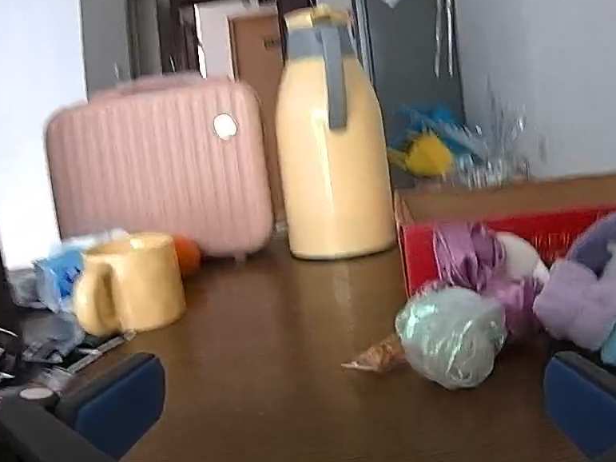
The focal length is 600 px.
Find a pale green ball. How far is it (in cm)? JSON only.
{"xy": [451, 332], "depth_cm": 35.2}
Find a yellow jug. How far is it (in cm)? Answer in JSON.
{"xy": [333, 148], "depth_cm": 72.3}
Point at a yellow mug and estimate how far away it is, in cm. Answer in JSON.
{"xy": [133, 284], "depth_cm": 52.8}
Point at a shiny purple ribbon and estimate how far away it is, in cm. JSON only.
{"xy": [477, 260], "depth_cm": 44.2}
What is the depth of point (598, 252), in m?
0.428
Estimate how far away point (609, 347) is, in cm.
34.1
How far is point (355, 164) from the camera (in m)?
0.732
